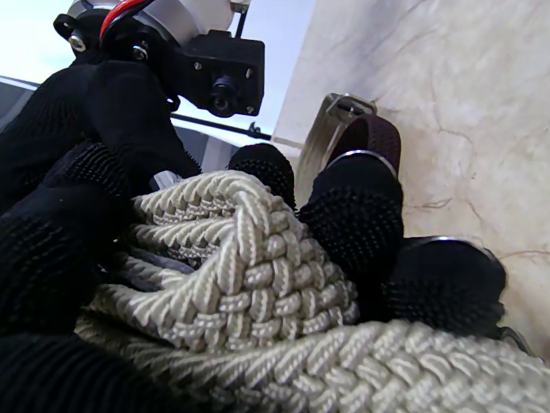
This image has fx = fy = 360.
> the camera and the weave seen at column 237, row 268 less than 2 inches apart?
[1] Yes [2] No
2
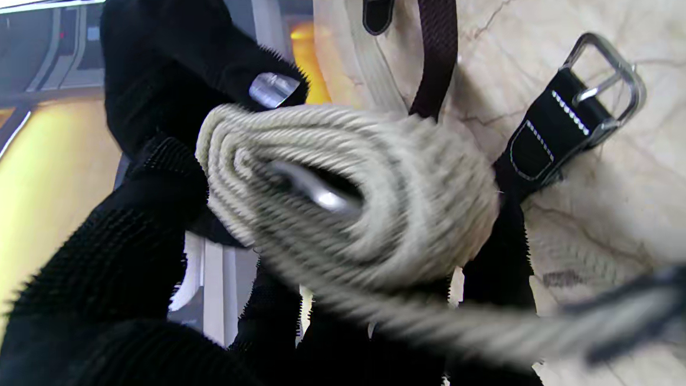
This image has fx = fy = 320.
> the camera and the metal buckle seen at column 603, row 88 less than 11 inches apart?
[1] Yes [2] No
1
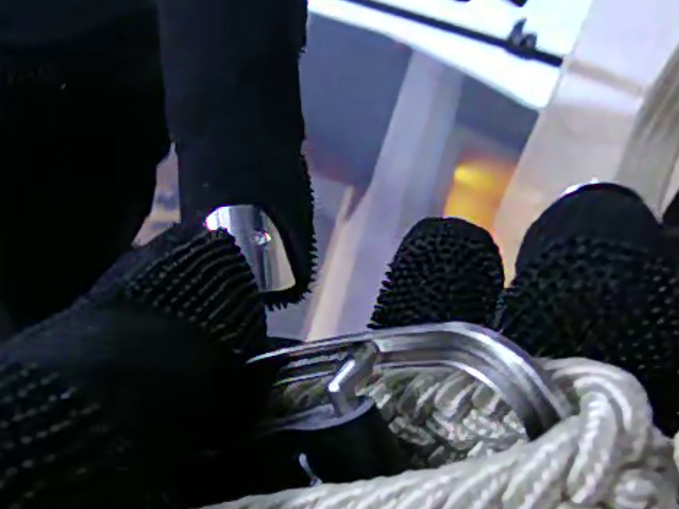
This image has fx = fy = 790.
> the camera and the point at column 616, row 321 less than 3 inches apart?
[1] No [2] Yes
1
